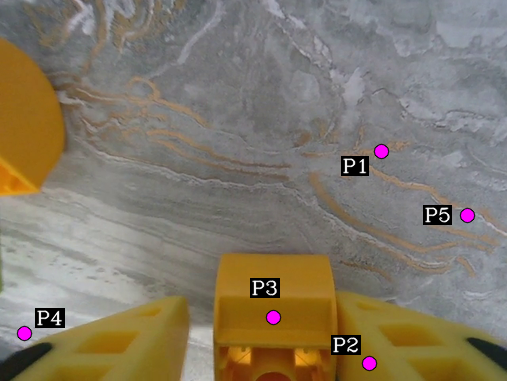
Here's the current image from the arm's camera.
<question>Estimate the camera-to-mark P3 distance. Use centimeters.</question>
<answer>Close to 7.9 centimeters.</answer>
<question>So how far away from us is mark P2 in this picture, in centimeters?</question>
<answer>Around 6.3 centimeters.</answer>
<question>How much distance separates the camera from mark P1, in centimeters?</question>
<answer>Roughly 9.0 centimeters from the viewpoint.</answer>
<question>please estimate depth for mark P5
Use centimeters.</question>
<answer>It's 9.3 centimeters away.</answer>
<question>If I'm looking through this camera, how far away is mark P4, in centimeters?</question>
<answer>Estimated at 10.7 centimeters.</answer>
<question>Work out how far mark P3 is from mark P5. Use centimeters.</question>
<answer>It's about 6.6 centimeters.</answer>
